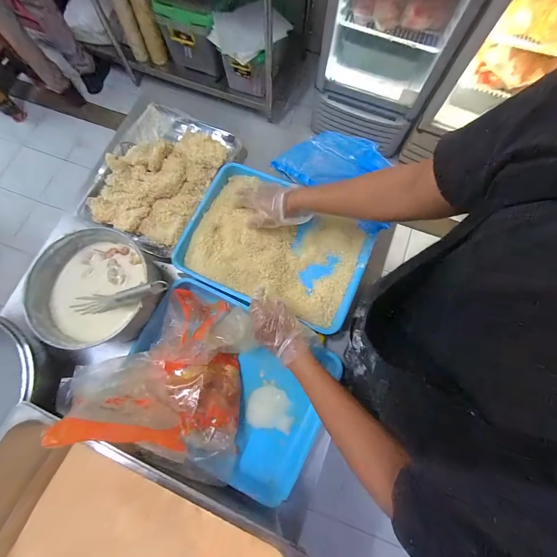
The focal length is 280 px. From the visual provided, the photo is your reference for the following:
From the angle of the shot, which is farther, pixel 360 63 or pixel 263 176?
pixel 360 63

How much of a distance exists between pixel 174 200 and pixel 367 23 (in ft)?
3.977

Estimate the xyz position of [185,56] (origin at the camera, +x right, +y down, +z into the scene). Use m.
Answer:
(-0.526, -1.259, 1.571)

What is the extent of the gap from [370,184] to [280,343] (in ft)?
1.035

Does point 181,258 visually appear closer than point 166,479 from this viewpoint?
No

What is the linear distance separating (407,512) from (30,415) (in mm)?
561

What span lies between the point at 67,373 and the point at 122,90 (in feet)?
6.501

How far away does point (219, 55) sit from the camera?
141.2 centimetres

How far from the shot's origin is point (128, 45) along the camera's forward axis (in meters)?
1.591

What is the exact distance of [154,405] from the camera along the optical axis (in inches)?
18.55

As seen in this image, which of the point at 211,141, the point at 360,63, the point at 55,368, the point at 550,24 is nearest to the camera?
the point at 55,368

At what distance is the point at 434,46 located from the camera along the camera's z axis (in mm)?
1143

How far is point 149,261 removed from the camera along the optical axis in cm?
67.1

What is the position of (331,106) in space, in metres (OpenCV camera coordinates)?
(0.284, -0.921, 1.482)

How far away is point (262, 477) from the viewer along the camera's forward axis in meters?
0.526

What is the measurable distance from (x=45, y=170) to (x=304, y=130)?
159.1 centimetres

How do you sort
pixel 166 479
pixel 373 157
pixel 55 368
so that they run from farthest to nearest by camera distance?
1. pixel 373 157
2. pixel 55 368
3. pixel 166 479

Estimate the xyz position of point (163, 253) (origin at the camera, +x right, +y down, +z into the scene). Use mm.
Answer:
(-272, -58, 655)

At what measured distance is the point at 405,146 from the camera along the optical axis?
4.911 ft

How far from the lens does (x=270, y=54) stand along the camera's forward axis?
4.525ft

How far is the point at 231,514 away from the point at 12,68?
2.413 m

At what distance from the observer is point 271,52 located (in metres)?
1.371

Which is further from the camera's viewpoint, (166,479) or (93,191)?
(93,191)
